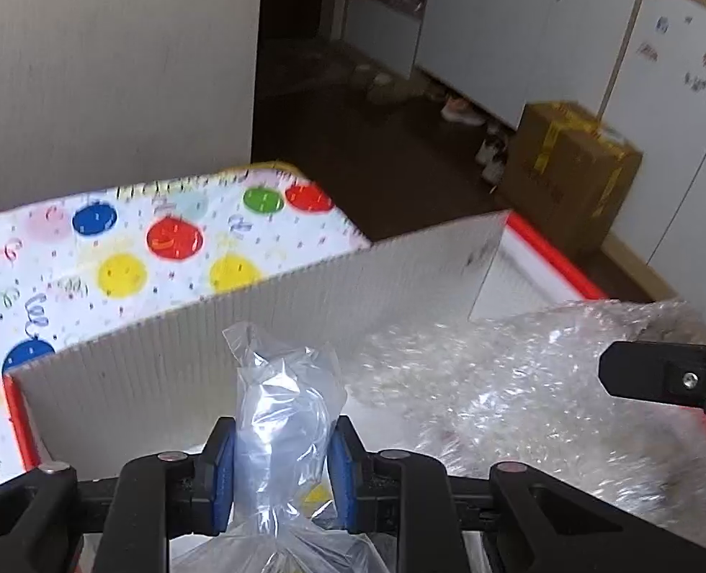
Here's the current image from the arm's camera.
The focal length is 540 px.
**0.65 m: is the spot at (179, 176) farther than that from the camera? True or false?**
True.

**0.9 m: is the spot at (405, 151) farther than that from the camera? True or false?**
True.

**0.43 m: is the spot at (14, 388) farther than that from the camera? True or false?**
False.

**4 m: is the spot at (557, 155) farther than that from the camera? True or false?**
False.

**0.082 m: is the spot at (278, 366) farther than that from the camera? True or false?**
True.

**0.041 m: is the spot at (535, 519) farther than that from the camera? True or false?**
True.

